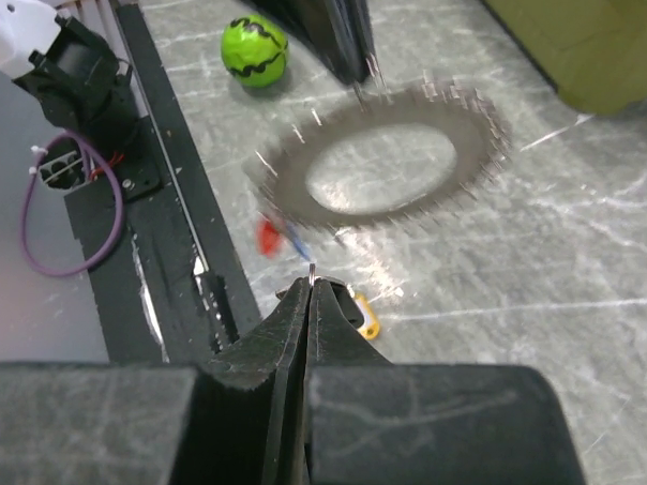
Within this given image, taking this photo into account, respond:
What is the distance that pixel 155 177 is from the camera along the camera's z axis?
0.495 metres

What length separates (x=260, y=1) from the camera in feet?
0.579

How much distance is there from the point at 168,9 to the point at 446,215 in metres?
0.516

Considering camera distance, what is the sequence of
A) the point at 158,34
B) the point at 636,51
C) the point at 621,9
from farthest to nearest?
1. the point at 158,34
2. the point at 636,51
3. the point at 621,9

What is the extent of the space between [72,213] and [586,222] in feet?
1.860

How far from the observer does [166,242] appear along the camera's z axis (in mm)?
466

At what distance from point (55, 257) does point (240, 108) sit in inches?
10.94

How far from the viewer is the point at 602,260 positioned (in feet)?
1.335

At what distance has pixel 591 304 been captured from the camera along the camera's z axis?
39.3 centimetres

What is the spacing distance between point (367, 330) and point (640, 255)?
0.276 metres

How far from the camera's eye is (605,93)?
43.1cm

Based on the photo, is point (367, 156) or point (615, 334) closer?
point (615, 334)

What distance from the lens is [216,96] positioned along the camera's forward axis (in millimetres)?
543

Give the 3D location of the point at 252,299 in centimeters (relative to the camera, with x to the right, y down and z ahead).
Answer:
(-7.3, 5.8, 43.4)

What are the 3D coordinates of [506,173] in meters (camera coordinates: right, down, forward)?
(0.199, -0.075, 0.454)

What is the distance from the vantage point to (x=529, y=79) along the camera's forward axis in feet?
1.637

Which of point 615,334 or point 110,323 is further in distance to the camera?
point 110,323

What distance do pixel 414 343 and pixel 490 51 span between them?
1.242 feet

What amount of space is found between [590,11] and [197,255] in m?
0.450

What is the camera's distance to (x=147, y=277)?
0.450 meters

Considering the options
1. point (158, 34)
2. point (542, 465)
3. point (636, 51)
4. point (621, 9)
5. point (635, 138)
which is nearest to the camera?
point (542, 465)

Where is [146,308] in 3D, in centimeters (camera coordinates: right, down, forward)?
(-18.4, 6.9, 43.8)

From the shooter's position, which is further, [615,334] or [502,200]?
[502,200]
